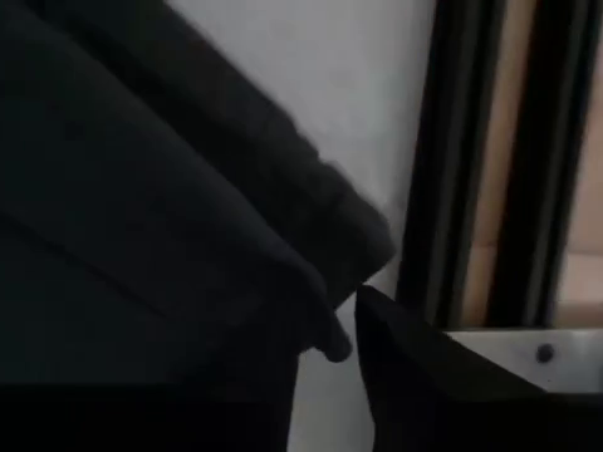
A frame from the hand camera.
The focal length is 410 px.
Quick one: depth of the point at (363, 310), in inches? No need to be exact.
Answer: 4 inches
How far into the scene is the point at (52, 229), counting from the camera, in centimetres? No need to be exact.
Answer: 14 centimetres
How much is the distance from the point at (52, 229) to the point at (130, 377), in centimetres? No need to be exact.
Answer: 6 centimetres
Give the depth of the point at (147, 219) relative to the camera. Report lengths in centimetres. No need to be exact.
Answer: 15 centimetres
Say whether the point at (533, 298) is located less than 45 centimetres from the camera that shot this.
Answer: Yes
